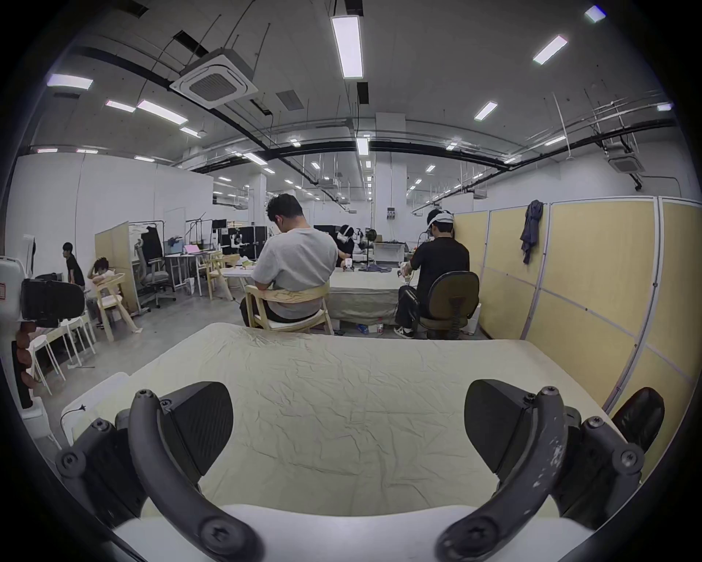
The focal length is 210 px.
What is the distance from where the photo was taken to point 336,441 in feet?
1.519

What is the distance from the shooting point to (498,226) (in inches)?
70.78

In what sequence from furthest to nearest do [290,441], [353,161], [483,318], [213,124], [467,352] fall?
[353,161]
[213,124]
[483,318]
[467,352]
[290,441]

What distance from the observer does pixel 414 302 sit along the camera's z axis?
153.9cm

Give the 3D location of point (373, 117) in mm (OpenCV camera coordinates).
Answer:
(749, -5707, 5727)

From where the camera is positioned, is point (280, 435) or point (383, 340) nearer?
point (280, 435)

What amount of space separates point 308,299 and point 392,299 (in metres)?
1.035

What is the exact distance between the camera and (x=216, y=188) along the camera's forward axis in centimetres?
727.6

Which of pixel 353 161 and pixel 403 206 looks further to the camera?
pixel 353 161

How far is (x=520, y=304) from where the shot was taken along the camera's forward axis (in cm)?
138.5

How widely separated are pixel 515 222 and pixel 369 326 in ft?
5.904

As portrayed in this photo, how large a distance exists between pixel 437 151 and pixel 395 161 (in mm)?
1394

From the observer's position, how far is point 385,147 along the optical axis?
16.832 feet

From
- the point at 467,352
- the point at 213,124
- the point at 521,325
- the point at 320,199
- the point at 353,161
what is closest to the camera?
the point at 467,352

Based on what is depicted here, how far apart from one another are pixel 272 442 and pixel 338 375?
0.373 m

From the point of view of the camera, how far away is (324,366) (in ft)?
2.689

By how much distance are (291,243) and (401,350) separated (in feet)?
2.516

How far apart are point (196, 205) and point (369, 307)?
5994mm

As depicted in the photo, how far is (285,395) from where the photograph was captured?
2.076 feet

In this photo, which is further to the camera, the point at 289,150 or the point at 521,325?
the point at 289,150

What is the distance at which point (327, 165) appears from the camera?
7557mm

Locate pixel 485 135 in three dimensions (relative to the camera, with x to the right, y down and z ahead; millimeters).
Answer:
(4989, -5442, 5424)

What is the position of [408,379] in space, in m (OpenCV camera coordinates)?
(0.224, 0.381, 0.735)
